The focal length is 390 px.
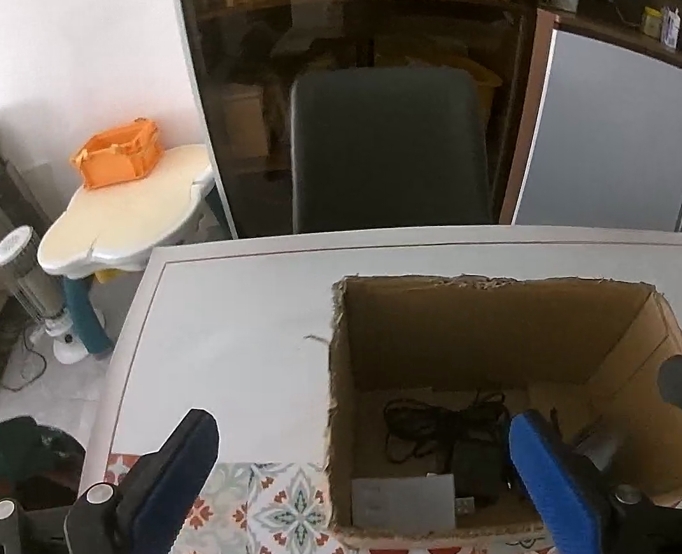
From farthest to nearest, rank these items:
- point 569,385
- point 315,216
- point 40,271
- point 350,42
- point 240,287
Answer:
point 40,271
point 350,42
point 315,216
point 240,287
point 569,385

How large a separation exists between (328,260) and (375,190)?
33.0 cm

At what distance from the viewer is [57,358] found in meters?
1.24

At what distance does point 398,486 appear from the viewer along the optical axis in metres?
0.25

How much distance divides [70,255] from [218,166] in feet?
1.67

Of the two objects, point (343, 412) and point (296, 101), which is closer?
point (343, 412)

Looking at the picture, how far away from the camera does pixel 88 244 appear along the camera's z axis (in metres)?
0.96

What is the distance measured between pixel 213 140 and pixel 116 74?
23.29 inches

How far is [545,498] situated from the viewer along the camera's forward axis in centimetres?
7.6

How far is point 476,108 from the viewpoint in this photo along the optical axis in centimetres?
69.7

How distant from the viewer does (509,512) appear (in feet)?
0.82

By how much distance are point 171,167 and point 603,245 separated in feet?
4.04

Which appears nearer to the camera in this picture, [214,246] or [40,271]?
[214,246]

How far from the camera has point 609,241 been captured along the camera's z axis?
0.47 m

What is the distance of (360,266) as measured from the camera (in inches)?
18.11

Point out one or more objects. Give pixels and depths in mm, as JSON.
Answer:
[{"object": "flat grey slab", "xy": [402, 505], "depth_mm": 243}, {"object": "open cardboard box", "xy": [494, 332], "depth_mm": 256}, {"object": "dark chair", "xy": [386, 148], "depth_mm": 719}]

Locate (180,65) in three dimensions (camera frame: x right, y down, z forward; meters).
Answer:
(-0.546, -0.718, 1.107)

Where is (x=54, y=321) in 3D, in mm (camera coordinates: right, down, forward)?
(-1091, 142, 1188)
